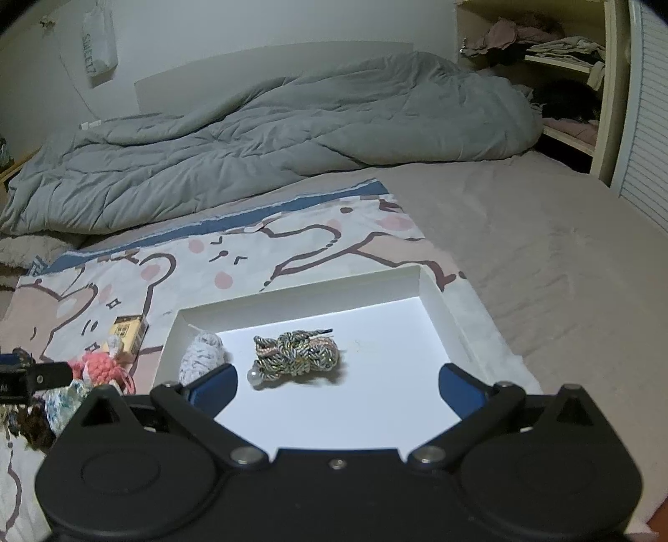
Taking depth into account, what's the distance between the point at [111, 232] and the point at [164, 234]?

9.6 in

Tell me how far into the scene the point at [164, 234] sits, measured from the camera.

24.0 in

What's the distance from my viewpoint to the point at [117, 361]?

13.2 in

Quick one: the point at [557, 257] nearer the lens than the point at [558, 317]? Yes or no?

no

